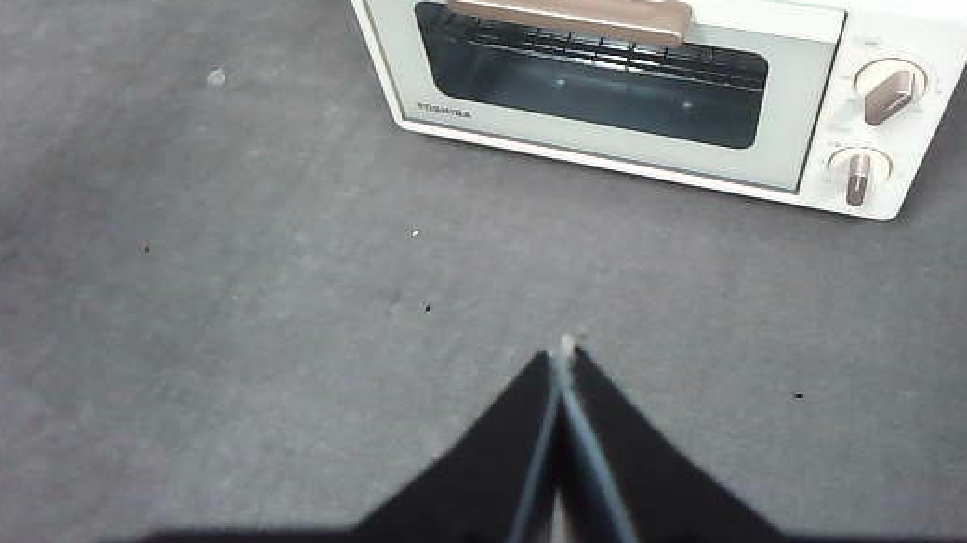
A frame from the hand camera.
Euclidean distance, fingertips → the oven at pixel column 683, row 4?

Approximately 35.2 cm.

